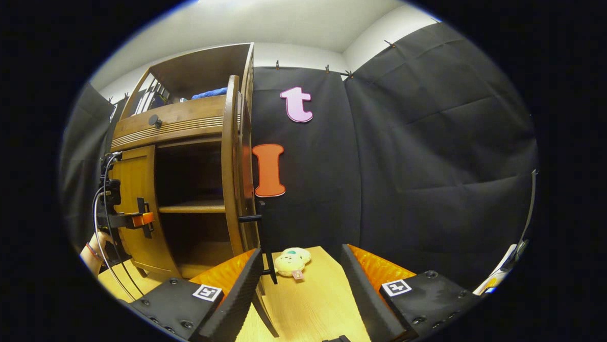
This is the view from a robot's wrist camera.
Distance, the small plush toy located at (290, 261) to the surface at (427, 232)? 443 millimetres
Distance, the surface at (278, 206) to the surface at (328, 172)? 239 millimetres
Distance, the surface at (393, 107) to the surface at (319, 126)? 313 millimetres
Distance, the surface at (276, 175) to the surface at (267, 67)? 589 millimetres
What distance separates the small plush toy located at (290, 261) from the camera? 360 millimetres
For this image, is the surface at (278, 206) less than 300 millimetres away from the camera? Yes or no? No
Which object has the greater depth, the surface at (267, 67) or the surface at (393, 107)? The surface at (267, 67)
